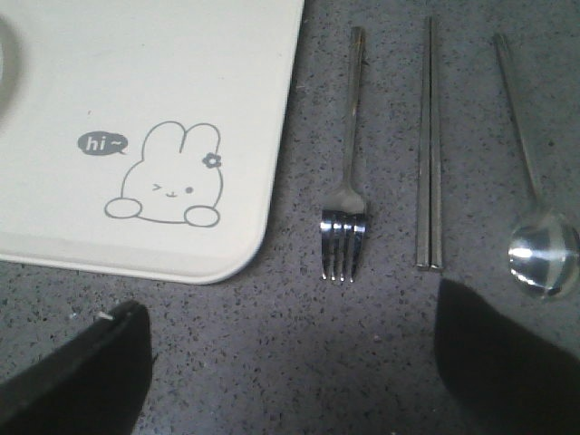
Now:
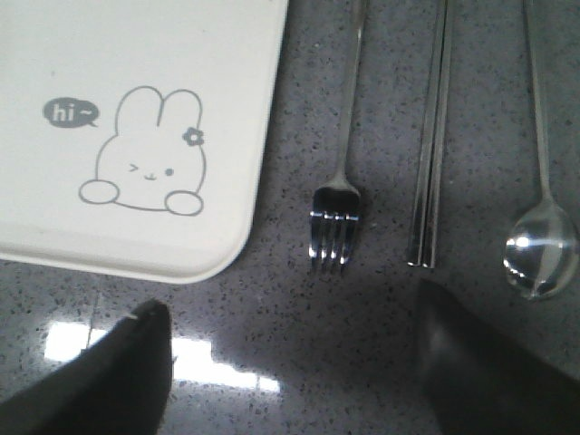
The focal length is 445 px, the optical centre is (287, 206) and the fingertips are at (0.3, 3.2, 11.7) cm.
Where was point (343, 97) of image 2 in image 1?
[345, 127]
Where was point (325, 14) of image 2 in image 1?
[327, 65]
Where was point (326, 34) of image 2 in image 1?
[328, 80]
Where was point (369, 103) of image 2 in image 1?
[369, 132]
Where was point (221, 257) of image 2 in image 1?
[235, 262]
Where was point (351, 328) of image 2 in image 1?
[365, 330]
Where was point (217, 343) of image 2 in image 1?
[231, 348]
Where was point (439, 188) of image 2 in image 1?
[440, 198]
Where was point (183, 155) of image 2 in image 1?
[202, 176]
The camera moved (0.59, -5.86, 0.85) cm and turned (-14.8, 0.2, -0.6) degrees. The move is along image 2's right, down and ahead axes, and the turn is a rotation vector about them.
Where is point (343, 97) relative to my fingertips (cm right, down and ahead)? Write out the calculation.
In image 1: (345, 127)
Lens distortion: small
With the camera's turn undone = (345, 127) rotated by (14.8, -0.2, 0.6) degrees = (350, 1)
Parallax in y = 1 - 97 = -96 px
Pixels from centre = 1 - 206 = -205 px
Depth = (focal length * move down - pixels from centre * move ahead) / parallax = (445 * (-5.86) - (-205) * 0.85) / (-96) = (-2607.7 - (-174.25)) / (-96) = -2433.45 / (-96) = 25.3 cm
Right of the camera = (x - centre x) * depth / focal length = (343 - 287) * 25.3 / 445 = 3.2 cm
Down from the camera = (y - centre y) * depth / focal length = (97 - 206) * 25.3 / 445 = -6.2 cm
Offset = (right, down, depth) - fingertips = (3.2, -6.2, 25.3) - (0.3, 3.2, 11.7) = (2.9, -9.4, 13.6) cm
If I closed now, would that point be between the fingertips? no
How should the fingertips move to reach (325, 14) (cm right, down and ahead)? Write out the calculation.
In image 1: (327, 65)
Lens distortion: small
With the camera's turn undone = (327, 65) rotated by (14.8, -0.2, 0.6) degrees = (333, -76)
Parallax in y = -76 - 14 = -90 px
Pixels from centre = -76 - 206 = -282 px
Depth = (focal length * move down - pixels from centre * move ahead) / parallax = (445 * (-5.86) - (-282) * 0.85) / (-90) = (-2607.7 - (-239.7)) / (-90) = -2368 / (-90) = 26.3 cm
Right of the camera ≈ 2.3 cm
Down from the camera ≈ -11.2 cm
Offset = (right, down, depth) - fingertips = (2.3, -11.2, 26.3) - (0.3, 3.2, 11.7) = (2.0, -14.4, 14.6) cm
If I closed now, would that point be between the fingertips? no
